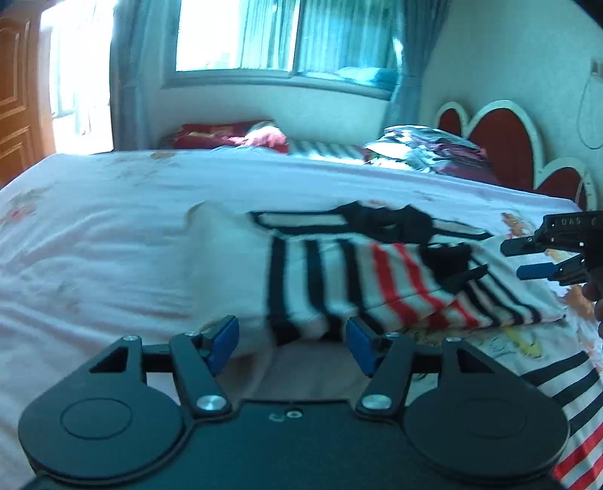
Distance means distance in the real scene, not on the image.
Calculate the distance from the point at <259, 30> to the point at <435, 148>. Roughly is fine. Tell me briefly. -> approx 1.5 m
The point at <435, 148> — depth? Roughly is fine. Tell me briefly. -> Close to 1.1 m.
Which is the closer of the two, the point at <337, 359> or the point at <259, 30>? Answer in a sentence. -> The point at <337, 359> is closest.
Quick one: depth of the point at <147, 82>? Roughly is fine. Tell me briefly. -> 1.4 m.
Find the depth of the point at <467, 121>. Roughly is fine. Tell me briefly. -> Around 1.5 m.
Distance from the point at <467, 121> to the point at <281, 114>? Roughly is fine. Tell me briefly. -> Close to 1.3 m.
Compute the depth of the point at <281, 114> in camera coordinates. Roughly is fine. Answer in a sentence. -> The camera is 1.8 m from the point at <281, 114>.
